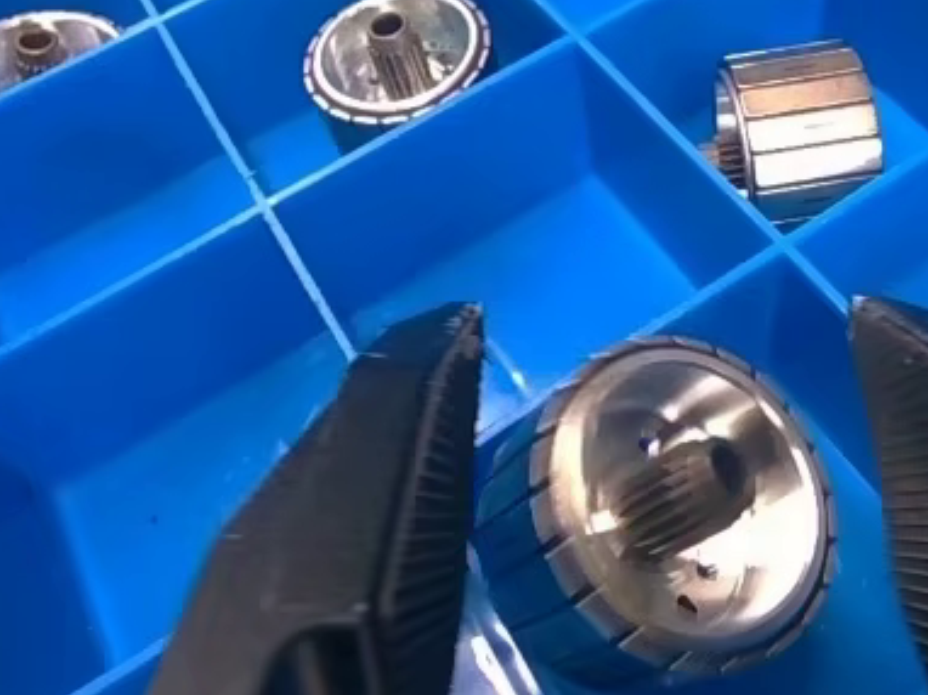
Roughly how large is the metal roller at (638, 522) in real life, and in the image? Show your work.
Physical size ≈ 4.4 cm
Endpoints: (491, 582), (816, 452)
Size in pixels = √((816 - 491)² + (582 - 452)²) = 350 px
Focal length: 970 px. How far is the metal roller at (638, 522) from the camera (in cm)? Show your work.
Distance = focal length × physical size / size in pixels = 970 × 4.4 / 350 = 12.2 cm
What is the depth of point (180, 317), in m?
0.151
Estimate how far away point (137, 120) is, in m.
0.182
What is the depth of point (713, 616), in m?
0.111
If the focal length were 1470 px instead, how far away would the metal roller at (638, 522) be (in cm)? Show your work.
Distance = focal length × physical size / size in pixels = 1470 × 4.4 / 350 = 18.5 cm
